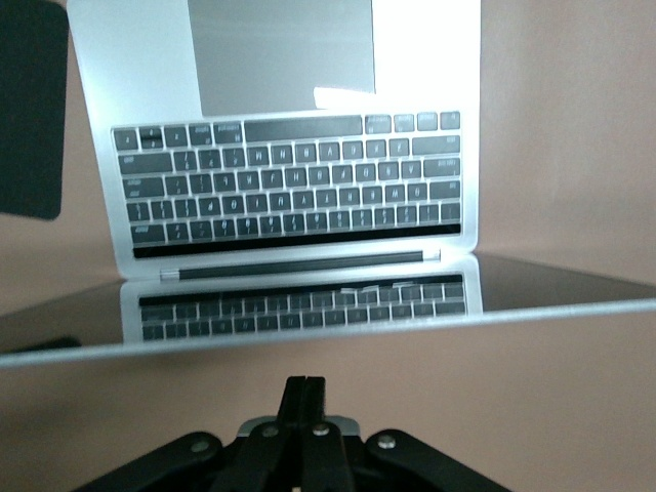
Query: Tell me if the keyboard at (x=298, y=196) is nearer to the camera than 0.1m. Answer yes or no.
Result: No.
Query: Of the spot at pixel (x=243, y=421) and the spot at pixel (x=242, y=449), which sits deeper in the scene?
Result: spot at pixel (x=243, y=421)
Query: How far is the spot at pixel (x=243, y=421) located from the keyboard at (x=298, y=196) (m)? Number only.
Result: 0.215
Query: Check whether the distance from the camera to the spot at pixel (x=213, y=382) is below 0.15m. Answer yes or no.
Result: No.
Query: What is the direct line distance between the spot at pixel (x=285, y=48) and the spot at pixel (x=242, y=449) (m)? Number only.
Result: 0.281
